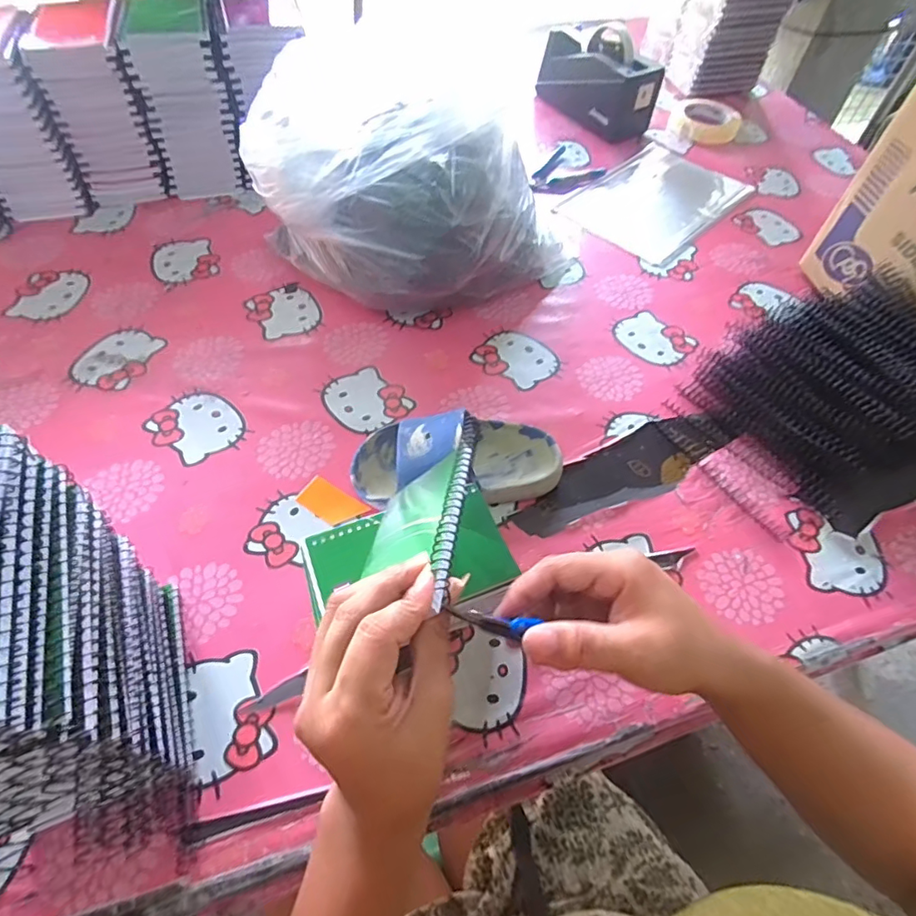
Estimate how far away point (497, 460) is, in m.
0.430
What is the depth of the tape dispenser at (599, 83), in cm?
83.1
